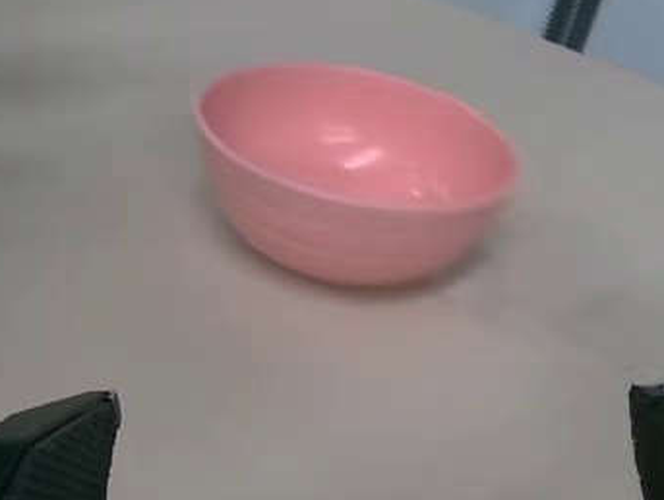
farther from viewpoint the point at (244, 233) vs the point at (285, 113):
point at (285, 113)
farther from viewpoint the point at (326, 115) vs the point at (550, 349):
point at (326, 115)
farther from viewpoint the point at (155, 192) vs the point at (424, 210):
point at (155, 192)
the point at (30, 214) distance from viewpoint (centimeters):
30.2
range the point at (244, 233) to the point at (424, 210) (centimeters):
7.1
